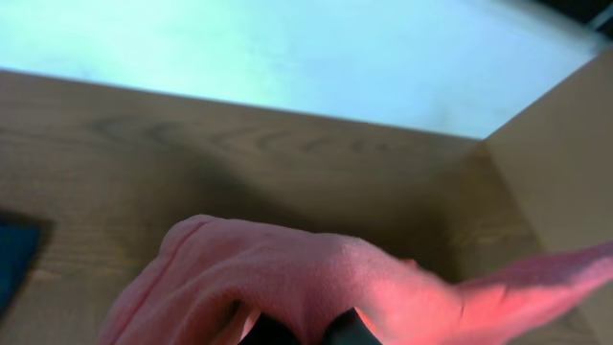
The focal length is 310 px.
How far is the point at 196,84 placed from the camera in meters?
0.603

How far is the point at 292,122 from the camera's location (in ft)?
2.341

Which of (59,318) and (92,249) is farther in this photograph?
(92,249)

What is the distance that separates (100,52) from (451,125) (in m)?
0.860

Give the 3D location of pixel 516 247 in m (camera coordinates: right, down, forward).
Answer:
(0.553, 0.198, 0.820)

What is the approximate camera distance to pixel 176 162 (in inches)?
21.44

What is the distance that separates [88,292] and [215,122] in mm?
355

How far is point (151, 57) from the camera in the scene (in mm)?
533

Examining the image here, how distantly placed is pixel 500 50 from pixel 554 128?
32.0cm

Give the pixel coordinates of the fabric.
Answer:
(306, 273)

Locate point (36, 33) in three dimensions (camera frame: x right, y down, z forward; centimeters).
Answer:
(-41.4, -21.3, 46.9)

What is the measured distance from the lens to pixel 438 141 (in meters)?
0.924

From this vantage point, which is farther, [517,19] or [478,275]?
[478,275]

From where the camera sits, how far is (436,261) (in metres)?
0.678

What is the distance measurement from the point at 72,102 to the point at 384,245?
24.85 inches

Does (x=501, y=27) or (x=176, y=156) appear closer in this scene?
(x=176, y=156)

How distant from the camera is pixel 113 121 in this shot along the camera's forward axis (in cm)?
53.6

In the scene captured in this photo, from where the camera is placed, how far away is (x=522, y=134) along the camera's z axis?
2.952 ft
